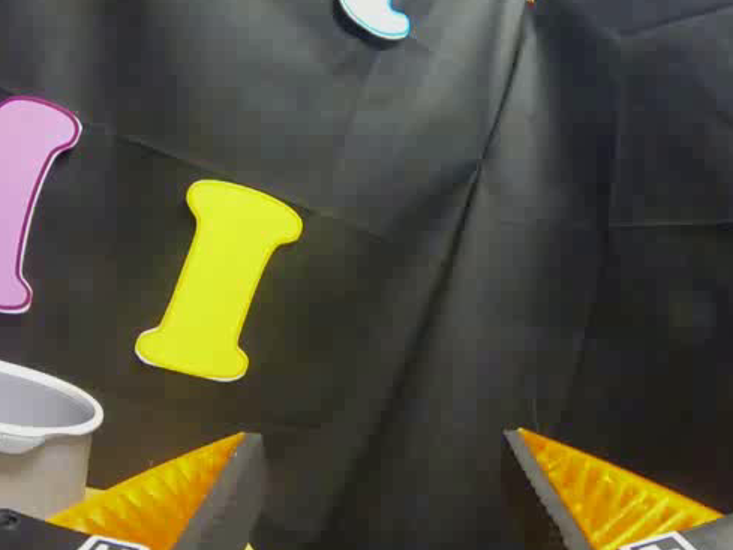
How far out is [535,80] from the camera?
2.905ft

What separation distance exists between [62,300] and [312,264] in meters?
0.37

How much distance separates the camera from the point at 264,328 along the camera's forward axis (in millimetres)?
692

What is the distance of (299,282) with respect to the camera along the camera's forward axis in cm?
71.0

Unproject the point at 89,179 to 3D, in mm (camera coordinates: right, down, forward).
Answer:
(-377, -137, 558)

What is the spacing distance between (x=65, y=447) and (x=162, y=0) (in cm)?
68.4

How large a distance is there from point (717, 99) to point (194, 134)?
0.83 metres

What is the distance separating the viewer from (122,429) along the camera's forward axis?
1.973ft

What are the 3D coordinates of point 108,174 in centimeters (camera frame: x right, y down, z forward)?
(-35.2, -14.6, 57.1)

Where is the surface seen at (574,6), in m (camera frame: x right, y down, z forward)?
(0.496, -0.712, 0.891)

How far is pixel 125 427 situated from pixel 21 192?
398 millimetres

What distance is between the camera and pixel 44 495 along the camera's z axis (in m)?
0.34

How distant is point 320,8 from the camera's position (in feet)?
2.25

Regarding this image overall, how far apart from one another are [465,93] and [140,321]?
713mm

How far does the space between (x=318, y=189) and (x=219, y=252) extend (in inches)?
7.27

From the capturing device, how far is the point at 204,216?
25.14 inches

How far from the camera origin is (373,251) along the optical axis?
762 millimetres

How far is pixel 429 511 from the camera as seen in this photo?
0.72 meters
